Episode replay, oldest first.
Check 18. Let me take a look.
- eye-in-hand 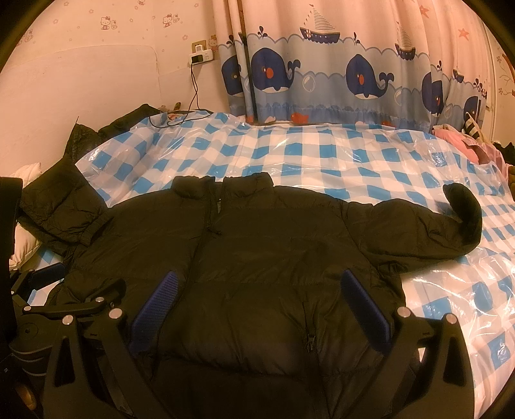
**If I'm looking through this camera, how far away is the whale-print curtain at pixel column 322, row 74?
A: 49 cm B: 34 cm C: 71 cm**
C

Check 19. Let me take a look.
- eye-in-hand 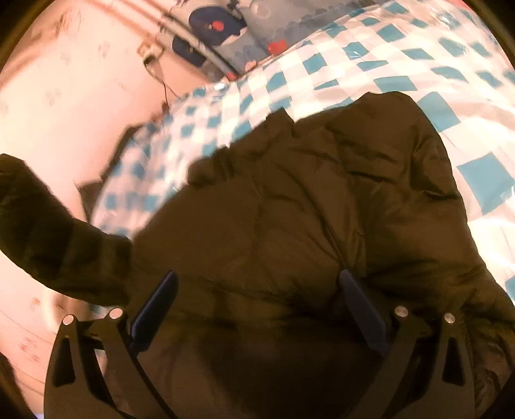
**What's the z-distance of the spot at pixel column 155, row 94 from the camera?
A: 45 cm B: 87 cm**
B

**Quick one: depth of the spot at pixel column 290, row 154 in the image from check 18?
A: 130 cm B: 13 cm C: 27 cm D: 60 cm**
D

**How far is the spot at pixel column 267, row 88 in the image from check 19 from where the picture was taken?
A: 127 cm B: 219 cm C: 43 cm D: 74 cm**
C

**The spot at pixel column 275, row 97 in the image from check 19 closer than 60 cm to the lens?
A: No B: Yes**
B

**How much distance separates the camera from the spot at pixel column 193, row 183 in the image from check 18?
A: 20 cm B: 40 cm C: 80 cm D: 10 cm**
B

